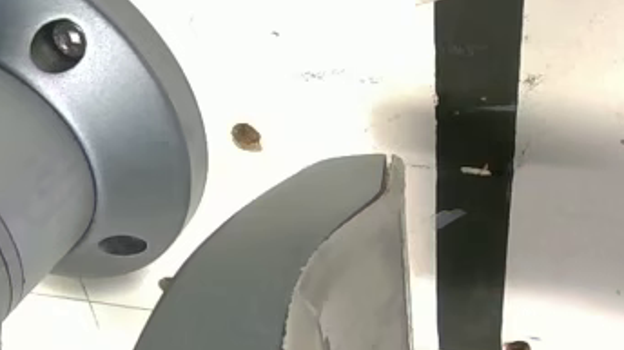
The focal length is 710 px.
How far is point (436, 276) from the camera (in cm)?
21.0
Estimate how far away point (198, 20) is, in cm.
17.6
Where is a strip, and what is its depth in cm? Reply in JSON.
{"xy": [477, 86], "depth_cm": 17.1}
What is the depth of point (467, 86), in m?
0.172
